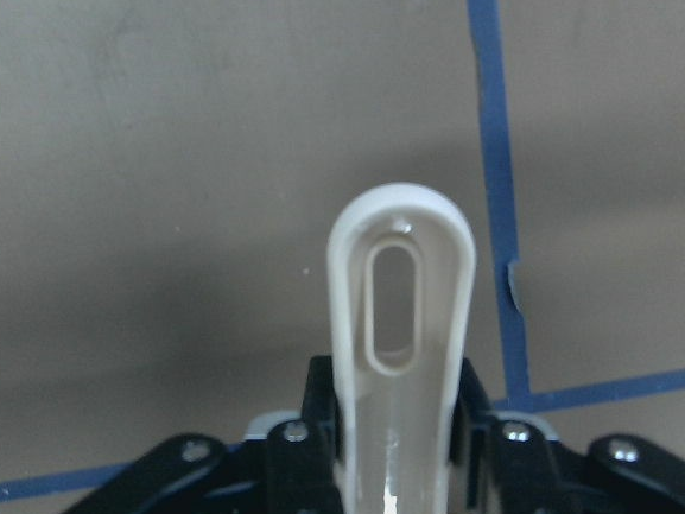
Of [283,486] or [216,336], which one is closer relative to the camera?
[283,486]

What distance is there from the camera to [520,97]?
0.657 feet

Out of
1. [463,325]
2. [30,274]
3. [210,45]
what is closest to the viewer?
[463,325]

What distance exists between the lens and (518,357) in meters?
0.228

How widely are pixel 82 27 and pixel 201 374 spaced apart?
13.7cm

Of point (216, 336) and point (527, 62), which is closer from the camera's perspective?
point (527, 62)

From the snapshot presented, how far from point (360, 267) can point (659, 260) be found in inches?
5.76

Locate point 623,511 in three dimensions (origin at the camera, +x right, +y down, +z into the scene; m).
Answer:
(0.053, 0.048, 0.103)

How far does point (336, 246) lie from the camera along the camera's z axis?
12.9 centimetres

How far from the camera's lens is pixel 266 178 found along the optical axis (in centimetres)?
20.7

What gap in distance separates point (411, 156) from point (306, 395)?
0.108 metres

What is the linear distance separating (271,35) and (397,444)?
0.143m

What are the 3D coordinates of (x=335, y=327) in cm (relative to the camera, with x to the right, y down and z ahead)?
(-0.2, 1.7, 13.4)

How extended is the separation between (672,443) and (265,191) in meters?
0.209

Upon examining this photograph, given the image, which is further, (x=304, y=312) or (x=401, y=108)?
(x=304, y=312)

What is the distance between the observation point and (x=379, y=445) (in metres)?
0.157

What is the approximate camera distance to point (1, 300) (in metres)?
0.218

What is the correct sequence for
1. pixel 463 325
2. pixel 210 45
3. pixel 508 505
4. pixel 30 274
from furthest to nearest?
pixel 30 274 → pixel 210 45 → pixel 463 325 → pixel 508 505

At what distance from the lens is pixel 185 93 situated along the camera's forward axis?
0.198 m

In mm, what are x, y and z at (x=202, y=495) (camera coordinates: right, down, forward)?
(-26, 44, 100)

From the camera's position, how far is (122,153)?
204 mm

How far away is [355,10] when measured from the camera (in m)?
0.192

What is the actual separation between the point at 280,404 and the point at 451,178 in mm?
117
